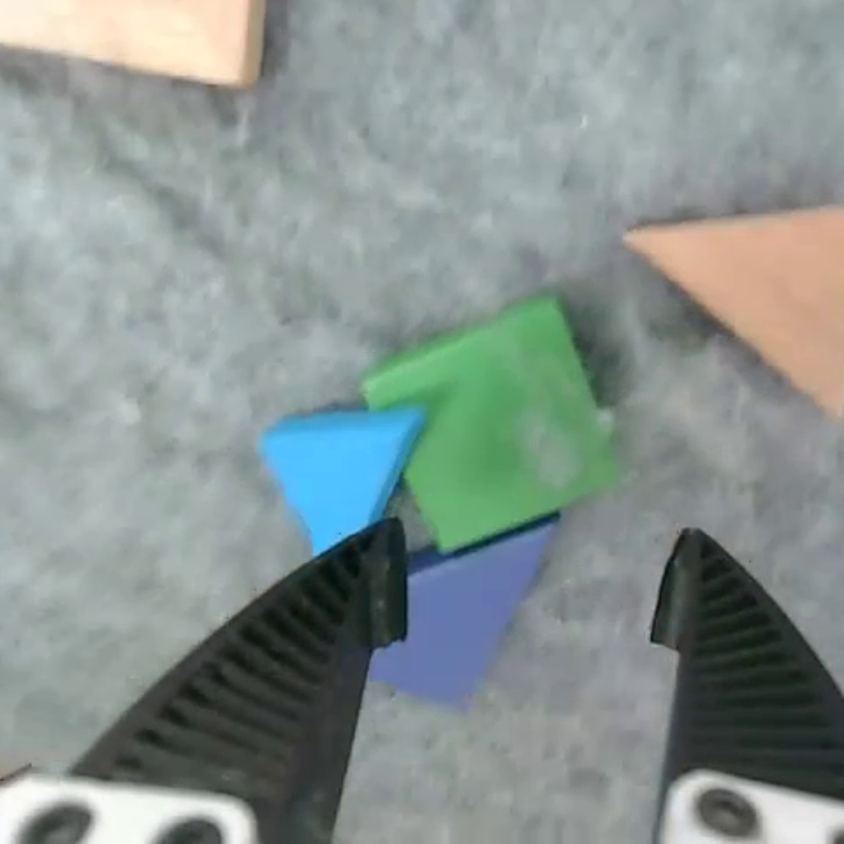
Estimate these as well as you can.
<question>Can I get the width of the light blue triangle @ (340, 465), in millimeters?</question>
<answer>Approx. 20 millimeters.</answer>
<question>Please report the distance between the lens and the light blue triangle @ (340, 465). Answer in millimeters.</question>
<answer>Approx. 137 millimeters.</answer>
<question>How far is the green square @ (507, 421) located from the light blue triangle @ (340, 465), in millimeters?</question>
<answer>Approx. 30 millimeters.</answer>
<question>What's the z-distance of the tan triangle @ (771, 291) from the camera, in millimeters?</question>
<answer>Approx. 128 millimeters.</answer>
